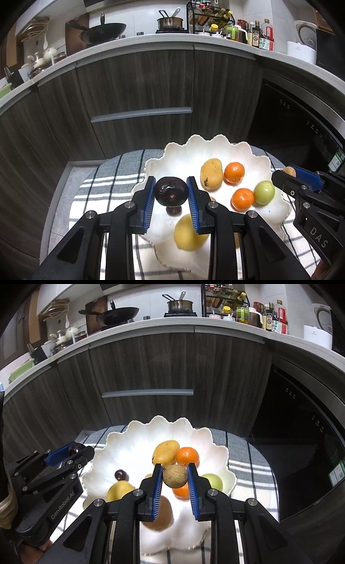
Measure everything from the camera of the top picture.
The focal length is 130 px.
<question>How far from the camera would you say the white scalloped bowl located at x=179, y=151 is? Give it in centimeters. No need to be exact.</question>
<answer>28 cm.</answer>
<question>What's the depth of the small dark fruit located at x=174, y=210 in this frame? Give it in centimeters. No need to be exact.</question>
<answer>21 cm.</answer>
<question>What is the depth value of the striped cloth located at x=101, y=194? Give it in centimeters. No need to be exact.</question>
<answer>26 cm.</answer>
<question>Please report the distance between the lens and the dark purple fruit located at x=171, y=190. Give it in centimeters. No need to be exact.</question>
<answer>10 cm.</answer>
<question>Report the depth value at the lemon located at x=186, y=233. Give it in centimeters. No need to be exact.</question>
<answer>15 cm.</answer>
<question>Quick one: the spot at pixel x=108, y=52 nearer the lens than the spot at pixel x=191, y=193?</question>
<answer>No.</answer>
